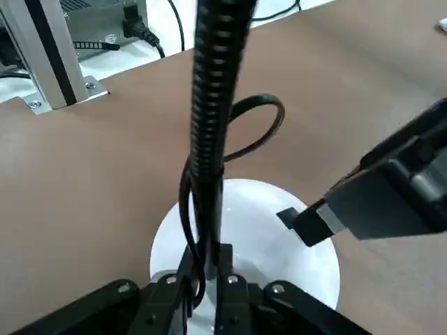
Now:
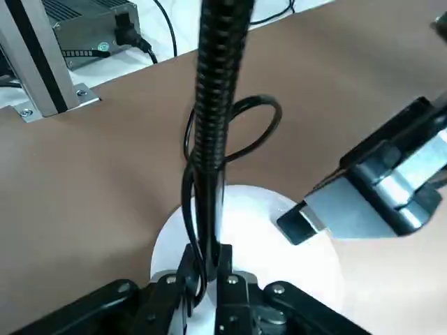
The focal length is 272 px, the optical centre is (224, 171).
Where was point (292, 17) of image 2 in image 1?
[298, 14]
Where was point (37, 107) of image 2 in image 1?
[46, 98]
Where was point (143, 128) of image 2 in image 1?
[152, 122]
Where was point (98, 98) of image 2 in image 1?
[106, 92]
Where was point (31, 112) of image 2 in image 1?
[39, 103]
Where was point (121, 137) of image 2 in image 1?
[130, 132]
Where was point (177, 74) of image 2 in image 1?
[185, 69]
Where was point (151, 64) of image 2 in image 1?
[158, 58]
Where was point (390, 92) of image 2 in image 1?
[396, 94]
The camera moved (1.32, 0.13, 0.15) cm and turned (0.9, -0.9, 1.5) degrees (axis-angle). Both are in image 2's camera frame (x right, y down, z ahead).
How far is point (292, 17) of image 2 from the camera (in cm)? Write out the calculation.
Same point in image 1: (298, 14)
Lens distortion: small
With the camera's turn undone = (298, 14) rotated by (-0.9, 0.9, -1.5) degrees = (298, 17)
Parallax in x = 298 - 292 = 6 px, too small to triangulate
Estimated depth ~ 54.6 cm
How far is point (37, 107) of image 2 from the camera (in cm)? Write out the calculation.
Same point in image 1: (46, 98)
Lens distortion: small
With the camera's turn undone = (46, 98) rotated by (-0.9, 0.9, -1.5) degrees = (51, 108)
Parallax in x = 51 - 37 = 14 px
Pixels from centre = 51 - 224 = -173 px
Depth = (focal length * move right - pixels from centre * move ahead) / parallax = (272 * 1.32 - (-173) * 0.15) / 14 = (359.04 - (-25.95)) / 14 = 384.99 / 14 = 27.5 cm
